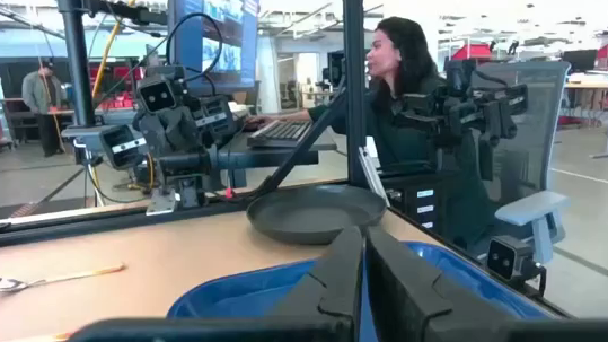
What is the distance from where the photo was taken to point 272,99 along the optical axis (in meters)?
4.62

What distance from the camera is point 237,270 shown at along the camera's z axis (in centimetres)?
58.4

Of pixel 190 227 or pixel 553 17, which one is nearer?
pixel 190 227

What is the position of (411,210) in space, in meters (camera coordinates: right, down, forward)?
(0.263, 0.096, 0.878)

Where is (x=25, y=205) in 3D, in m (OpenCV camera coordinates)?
(-2.366, 0.299, 3.255)

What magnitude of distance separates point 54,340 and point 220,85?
3.228ft

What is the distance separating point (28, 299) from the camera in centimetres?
54.0

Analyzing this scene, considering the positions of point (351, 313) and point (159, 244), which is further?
point (159, 244)

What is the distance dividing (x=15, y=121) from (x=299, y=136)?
5278mm

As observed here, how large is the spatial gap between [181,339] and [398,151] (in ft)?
3.35

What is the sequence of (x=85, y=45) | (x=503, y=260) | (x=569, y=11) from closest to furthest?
(x=503, y=260) → (x=85, y=45) → (x=569, y=11)

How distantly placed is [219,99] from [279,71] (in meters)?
4.20

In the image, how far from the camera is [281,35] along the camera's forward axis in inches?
184.48

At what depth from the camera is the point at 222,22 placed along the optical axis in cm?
118.7

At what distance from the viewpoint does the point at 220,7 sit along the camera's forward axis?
114.9cm

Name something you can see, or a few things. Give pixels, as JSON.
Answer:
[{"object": "person", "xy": [401, 79]}]

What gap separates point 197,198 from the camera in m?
0.86

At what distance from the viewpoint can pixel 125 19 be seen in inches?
44.64
